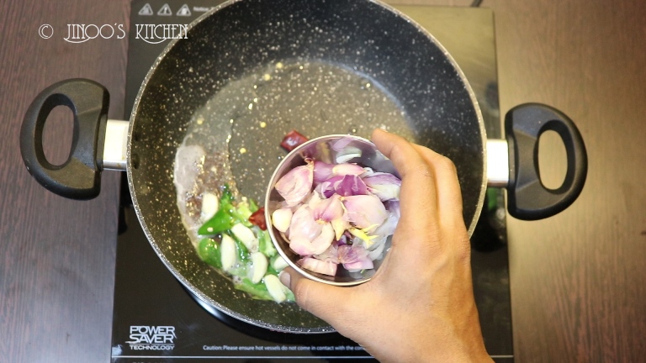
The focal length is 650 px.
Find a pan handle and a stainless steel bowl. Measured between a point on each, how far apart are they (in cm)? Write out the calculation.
Pan handle: at (82, 141), depth ~ 41.2 cm
Stainless steel bowl: at (329, 156), depth ~ 42.6 cm
Offset in the image plane ~ 15.7 cm
Depth offset = 42.6 - 41.2 = 1.4 cm
Distance = sqrt(offset in the image plane**2 + depth offset**2) = sqrt(15.7**2 + 1.4**2) = 15.8 cm
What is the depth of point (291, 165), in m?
0.418
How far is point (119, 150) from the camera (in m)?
0.416
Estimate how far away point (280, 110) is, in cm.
48.5
